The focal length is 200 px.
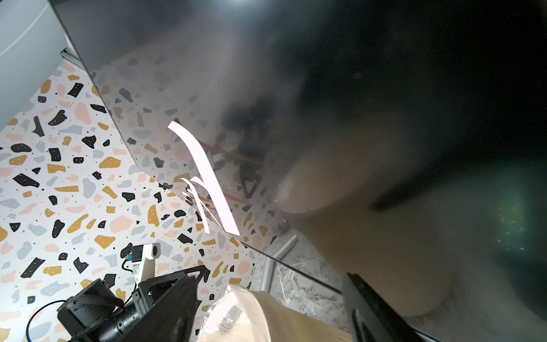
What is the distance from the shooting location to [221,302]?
1.171 ft

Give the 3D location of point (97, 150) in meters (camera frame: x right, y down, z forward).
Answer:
(-0.629, -0.069, 0.702)

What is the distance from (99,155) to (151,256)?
20.35 inches

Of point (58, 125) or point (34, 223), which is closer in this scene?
point (34, 223)

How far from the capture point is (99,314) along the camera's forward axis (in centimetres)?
36.0

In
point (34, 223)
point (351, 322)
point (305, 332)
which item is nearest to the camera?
point (351, 322)

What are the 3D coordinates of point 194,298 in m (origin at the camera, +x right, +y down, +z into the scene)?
(-0.037, 0.056, 0.093)

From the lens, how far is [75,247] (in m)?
0.629

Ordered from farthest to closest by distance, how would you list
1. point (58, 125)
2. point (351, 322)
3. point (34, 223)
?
point (58, 125)
point (34, 223)
point (351, 322)

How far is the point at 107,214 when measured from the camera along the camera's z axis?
68.6cm

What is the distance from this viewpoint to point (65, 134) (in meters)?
0.664

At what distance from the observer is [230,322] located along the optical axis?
37.4 centimetres

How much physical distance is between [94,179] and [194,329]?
0.626 m

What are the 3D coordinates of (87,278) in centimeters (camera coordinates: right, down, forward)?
(-59.7, 32.1, 63.0)

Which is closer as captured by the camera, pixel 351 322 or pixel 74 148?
pixel 351 322

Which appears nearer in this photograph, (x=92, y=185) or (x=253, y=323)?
(x=253, y=323)

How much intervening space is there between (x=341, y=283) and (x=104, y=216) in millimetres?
803

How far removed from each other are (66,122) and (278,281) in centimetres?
89.3

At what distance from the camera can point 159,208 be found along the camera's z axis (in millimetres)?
771

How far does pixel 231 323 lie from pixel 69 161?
733mm

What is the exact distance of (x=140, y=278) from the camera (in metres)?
0.393

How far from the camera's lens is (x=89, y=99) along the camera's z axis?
71.7 cm

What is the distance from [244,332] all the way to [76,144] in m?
0.782
